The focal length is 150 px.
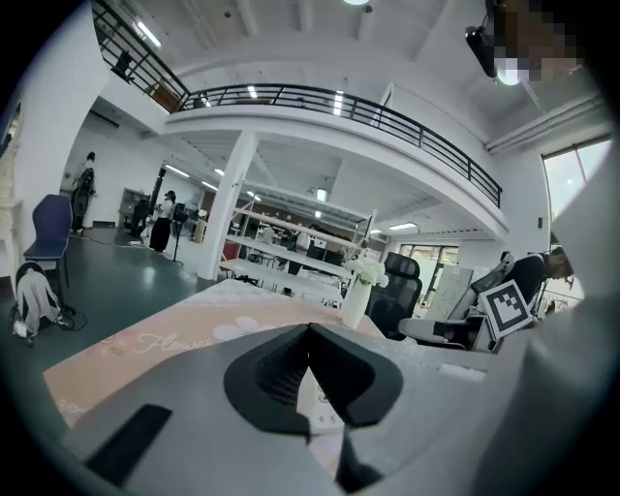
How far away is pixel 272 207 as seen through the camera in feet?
19.59

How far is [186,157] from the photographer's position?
3.28 meters

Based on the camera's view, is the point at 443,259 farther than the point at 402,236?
No

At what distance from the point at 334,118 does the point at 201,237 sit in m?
5.51

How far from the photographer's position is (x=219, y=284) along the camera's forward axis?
547 mm

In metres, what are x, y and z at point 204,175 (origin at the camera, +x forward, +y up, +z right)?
(4.129, 2.480, -3.579)

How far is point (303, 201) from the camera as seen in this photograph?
2235 mm

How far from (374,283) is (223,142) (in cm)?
381.0

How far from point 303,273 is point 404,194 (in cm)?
261.3

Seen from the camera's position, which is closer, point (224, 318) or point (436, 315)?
point (224, 318)

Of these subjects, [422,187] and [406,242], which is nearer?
[422,187]

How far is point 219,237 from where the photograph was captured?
1.90 m

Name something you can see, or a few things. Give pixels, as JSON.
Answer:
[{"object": "desk telephone", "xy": [315, 401]}, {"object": "railed mezzanine", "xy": [339, 102]}]

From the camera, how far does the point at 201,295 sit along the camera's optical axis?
1.346 ft

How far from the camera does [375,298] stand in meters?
1.04

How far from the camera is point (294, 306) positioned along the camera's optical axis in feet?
1.86

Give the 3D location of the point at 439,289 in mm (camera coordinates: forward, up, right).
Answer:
(2539, -931, 2906)

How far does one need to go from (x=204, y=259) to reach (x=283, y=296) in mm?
1848
